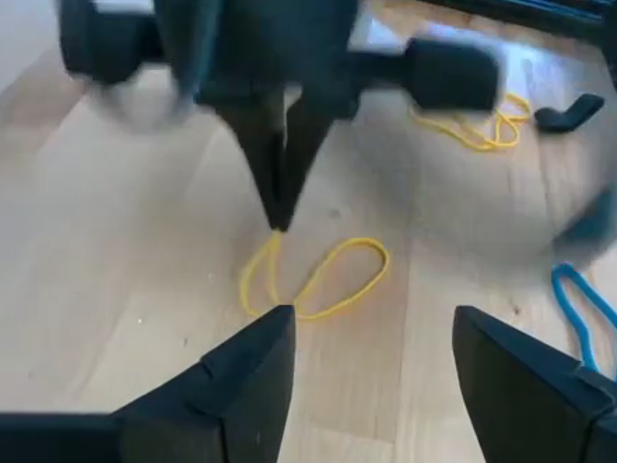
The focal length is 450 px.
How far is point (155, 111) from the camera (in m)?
0.31
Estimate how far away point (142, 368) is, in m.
0.21
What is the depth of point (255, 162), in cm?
22.4
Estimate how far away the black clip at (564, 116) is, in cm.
37.7
